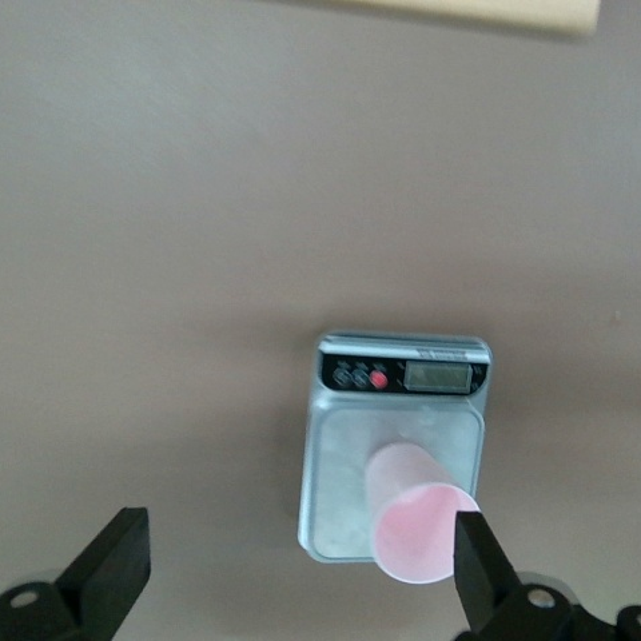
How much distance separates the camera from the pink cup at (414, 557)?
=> Close to 35.1 cm.
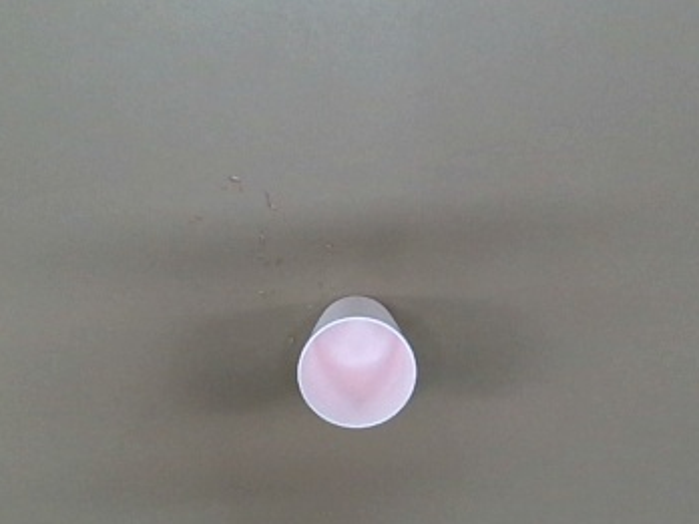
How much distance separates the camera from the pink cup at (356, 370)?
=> Close to 54.6 cm.
